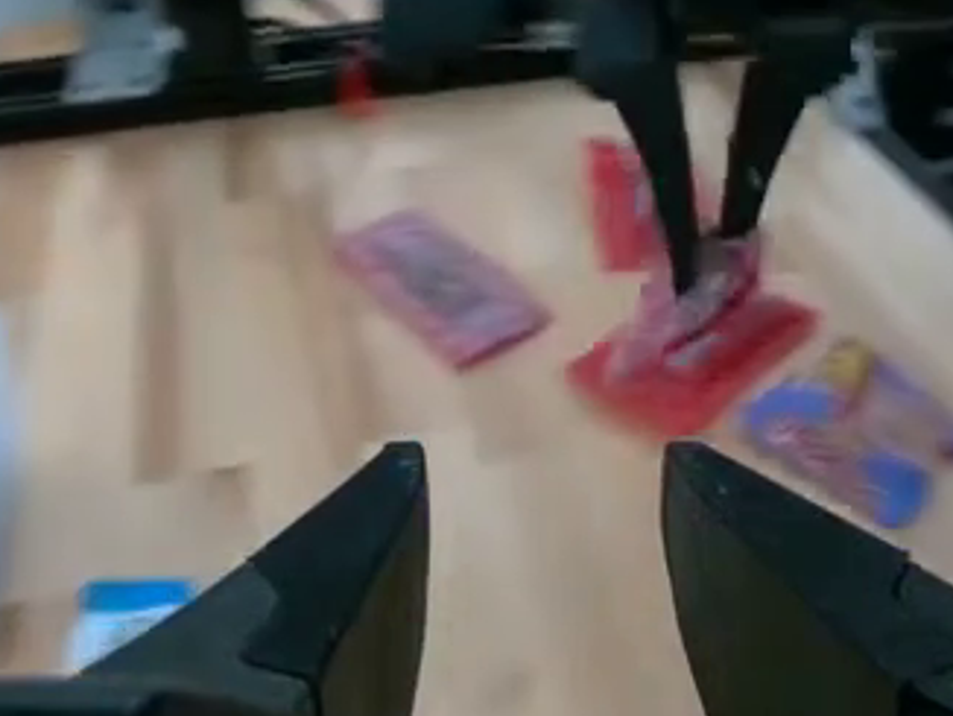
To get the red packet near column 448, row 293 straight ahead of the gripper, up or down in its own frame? down
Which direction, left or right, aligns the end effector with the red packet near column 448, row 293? left
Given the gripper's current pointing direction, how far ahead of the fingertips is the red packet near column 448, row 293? 323 millimetres
